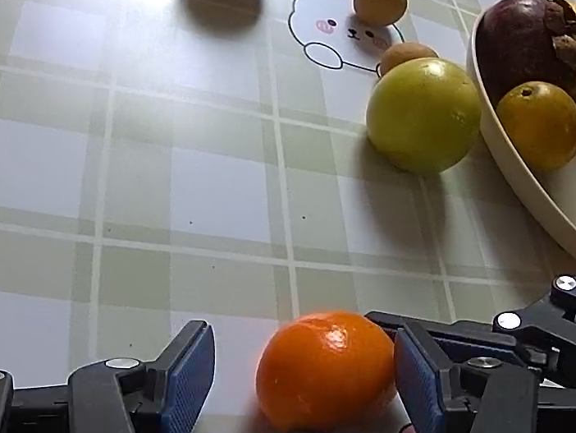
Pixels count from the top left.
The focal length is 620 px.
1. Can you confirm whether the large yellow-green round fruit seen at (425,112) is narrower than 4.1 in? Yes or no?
yes
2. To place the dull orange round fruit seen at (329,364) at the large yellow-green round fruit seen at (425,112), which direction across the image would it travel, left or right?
right
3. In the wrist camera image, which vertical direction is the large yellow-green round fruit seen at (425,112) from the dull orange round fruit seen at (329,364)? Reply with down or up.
up
